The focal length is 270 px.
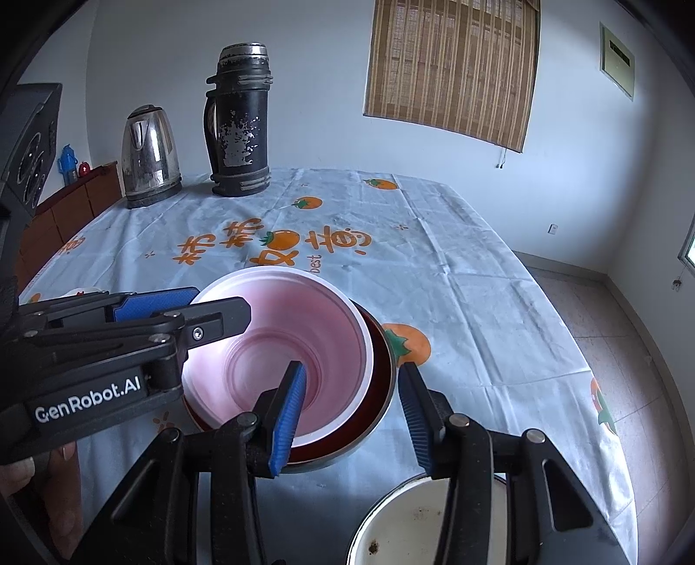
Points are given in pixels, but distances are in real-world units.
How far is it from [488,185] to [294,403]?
206.3cm

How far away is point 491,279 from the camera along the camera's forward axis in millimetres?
336

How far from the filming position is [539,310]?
29.3 cm

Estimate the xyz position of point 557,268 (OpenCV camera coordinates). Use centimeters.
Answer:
(203.6, -30.0, 203.0)

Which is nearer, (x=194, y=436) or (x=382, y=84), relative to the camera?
(x=194, y=436)

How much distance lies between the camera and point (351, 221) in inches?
16.55

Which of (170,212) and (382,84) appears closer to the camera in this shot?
(170,212)

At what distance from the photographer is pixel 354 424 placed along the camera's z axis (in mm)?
121

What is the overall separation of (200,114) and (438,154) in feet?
5.553

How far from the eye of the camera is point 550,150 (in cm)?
137.6

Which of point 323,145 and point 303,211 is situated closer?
point 303,211

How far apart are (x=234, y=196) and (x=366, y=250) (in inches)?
12.76

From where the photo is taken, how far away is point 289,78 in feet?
3.977

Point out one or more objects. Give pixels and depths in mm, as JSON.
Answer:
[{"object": "pink bowl", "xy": [278, 347], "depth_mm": 184}, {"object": "wider dark red metal bowl", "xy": [385, 382], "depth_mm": 140}, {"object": "steel kettle", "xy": [150, 156], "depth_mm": 419}, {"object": "black thermos", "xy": [239, 126], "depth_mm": 395}, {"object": "white enamel bowl", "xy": [413, 522], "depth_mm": 123}]

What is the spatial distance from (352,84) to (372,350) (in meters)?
1.750

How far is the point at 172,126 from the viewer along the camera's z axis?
4.355 ft

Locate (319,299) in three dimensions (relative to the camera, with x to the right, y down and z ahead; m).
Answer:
(-0.020, 0.000, 0.176)

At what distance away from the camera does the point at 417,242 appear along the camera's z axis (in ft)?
1.270
